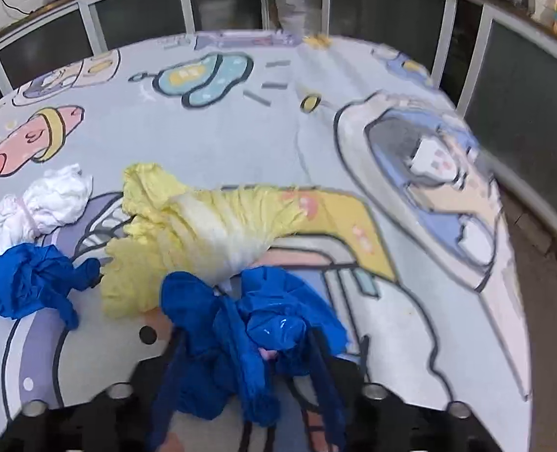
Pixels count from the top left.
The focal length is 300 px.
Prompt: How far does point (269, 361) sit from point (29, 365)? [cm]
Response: 14.0 centimetres

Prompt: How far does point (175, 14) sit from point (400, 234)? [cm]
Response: 150.0 centimetres

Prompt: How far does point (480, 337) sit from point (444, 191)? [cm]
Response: 11.4 centimetres

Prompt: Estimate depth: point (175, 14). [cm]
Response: 111.7 centimetres

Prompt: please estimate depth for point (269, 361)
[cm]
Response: 11.7 centimetres

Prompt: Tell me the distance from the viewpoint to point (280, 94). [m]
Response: 0.291 metres

